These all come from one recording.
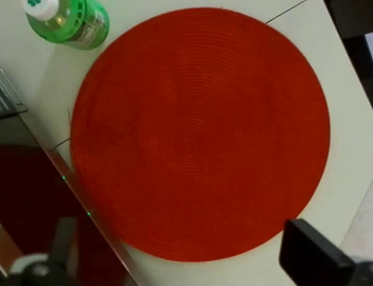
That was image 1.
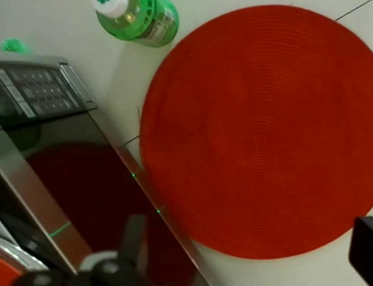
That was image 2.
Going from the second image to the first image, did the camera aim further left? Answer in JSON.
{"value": "no"}

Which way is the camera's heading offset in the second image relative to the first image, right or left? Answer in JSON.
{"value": "left"}

